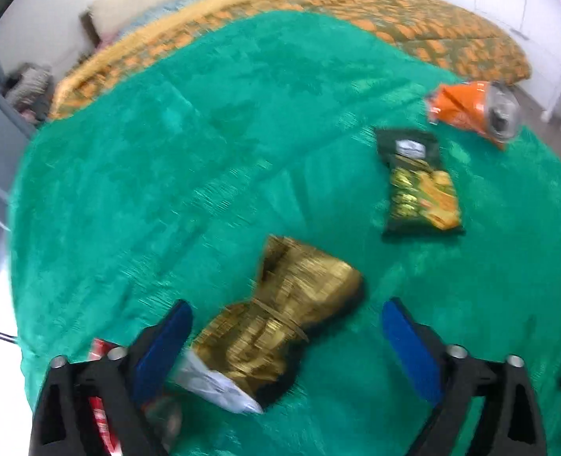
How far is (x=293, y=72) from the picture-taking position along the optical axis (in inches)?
8.98

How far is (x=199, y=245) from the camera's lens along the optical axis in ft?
0.466

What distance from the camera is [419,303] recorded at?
0.107 meters

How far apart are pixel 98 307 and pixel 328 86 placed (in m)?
0.277

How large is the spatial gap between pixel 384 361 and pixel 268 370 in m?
0.057

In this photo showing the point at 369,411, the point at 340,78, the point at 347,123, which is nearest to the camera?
the point at 369,411

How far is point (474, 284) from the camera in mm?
104

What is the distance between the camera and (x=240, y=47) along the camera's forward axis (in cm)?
28.5

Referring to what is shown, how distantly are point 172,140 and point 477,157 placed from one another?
0.268 meters

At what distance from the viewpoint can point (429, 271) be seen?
0.372ft

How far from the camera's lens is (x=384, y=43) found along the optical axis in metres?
0.263

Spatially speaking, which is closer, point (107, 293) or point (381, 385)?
point (381, 385)

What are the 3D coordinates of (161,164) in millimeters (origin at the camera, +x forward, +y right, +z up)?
(185, -102, 55)

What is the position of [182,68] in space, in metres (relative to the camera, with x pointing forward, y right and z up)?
(0.283, -0.148, 0.240)

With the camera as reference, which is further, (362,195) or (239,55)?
(239,55)

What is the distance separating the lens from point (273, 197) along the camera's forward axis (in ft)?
0.493

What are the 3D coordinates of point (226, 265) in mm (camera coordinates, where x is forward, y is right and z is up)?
(133, -31, -21)

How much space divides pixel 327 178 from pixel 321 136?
42mm

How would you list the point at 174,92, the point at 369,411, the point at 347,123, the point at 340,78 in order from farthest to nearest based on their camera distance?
the point at 174,92 > the point at 340,78 > the point at 347,123 > the point at 369,411

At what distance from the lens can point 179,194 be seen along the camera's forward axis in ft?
0.540

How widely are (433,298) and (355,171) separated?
9.3cm

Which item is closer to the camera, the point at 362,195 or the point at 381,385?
the point at 381,385

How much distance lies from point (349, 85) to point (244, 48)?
189 mm
